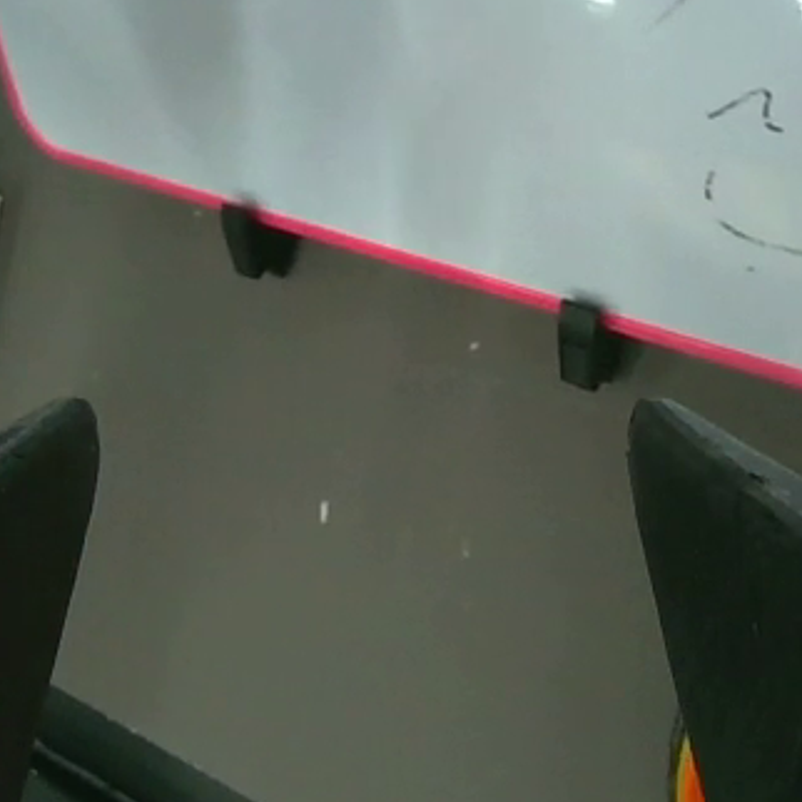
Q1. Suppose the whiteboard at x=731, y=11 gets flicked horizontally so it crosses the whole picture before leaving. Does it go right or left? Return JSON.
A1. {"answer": "left"}

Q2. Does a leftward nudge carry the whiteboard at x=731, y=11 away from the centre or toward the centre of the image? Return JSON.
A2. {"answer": "toward the centre"}

